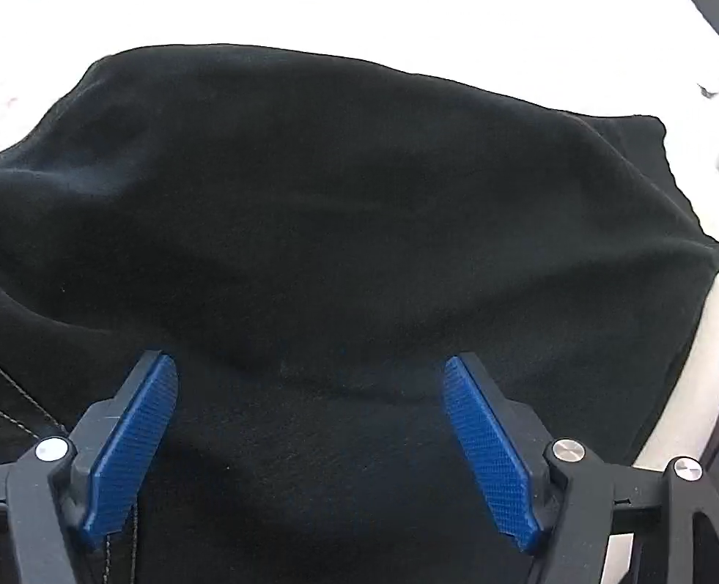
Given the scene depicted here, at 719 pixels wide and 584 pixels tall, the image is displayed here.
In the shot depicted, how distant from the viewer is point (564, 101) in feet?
1.195

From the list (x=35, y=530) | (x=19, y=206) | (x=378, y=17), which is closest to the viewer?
(x=35, y=530)

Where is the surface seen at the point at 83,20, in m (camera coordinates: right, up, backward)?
(-0.153, 0.150, -0.186)

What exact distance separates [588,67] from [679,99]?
0.339 meters

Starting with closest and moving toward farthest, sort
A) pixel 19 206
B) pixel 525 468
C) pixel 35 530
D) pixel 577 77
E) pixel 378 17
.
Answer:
pixel 35 530
pixel 525 468
pixel 19 206
pixel 378 17
pixel 577 77

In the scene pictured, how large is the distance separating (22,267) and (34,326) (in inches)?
1.10

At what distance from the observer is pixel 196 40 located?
0.213 m

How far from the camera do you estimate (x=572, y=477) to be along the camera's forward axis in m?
0.069

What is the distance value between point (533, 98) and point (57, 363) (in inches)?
14.82

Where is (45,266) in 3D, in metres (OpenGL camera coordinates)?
(-0.123, 0.007, -0.148)

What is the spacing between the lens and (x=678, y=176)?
443 mm

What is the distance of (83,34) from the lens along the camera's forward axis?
0.602ft

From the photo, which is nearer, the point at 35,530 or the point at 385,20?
the point at 35,530

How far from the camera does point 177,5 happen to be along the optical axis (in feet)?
0.711

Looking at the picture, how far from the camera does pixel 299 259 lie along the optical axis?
0.193 meters

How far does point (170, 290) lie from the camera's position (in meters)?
0.168

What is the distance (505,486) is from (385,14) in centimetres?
32.5

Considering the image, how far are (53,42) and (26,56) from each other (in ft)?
0.058

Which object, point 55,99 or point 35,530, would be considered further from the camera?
point 55,99

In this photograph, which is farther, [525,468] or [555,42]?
[555,42]

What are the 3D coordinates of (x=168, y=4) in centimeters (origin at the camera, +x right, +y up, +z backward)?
(-11.2, 17.1, -21.4)

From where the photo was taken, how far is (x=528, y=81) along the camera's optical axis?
0.347 meters
